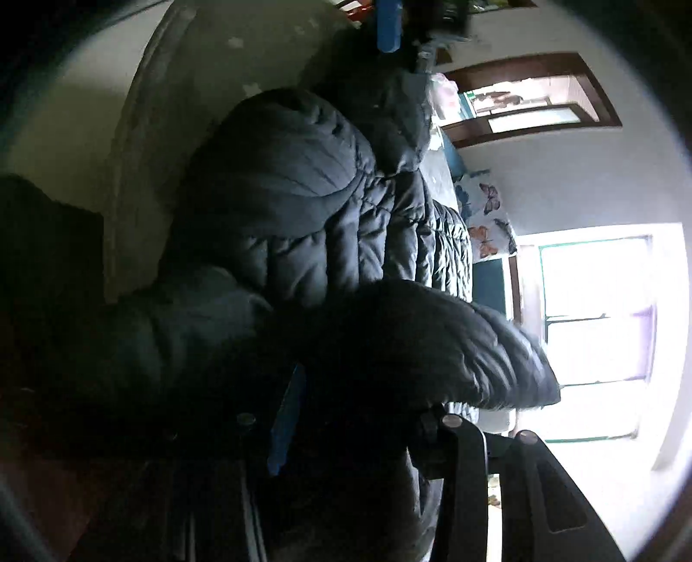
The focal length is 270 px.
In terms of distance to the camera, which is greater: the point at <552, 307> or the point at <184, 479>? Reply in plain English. The point at <552, 307> is deeper.
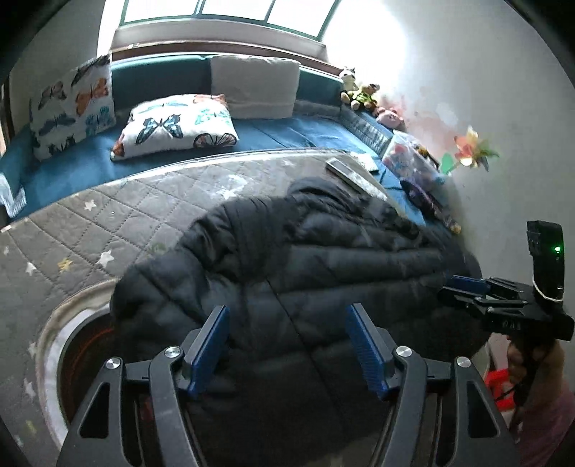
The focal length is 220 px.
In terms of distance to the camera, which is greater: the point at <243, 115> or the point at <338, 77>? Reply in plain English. The point at <338, 77> is deeper.
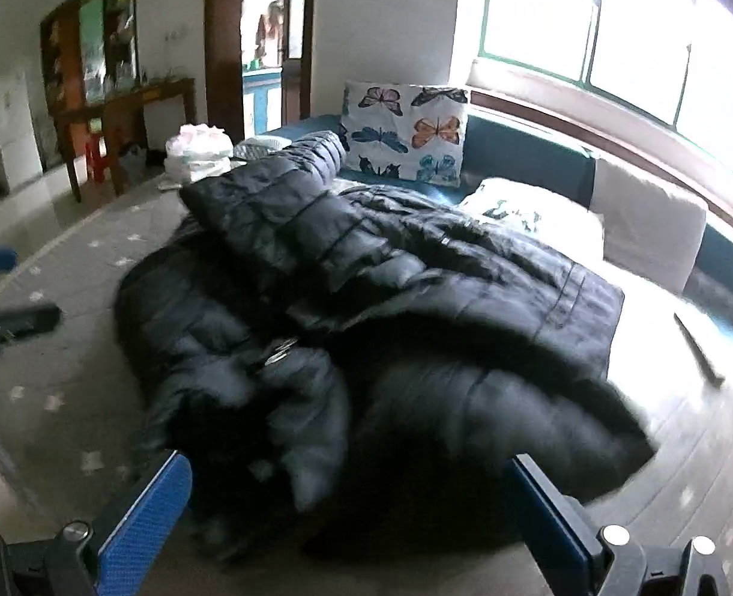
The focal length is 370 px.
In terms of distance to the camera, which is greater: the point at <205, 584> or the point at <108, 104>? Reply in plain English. The point at <108, 104> is deeper.
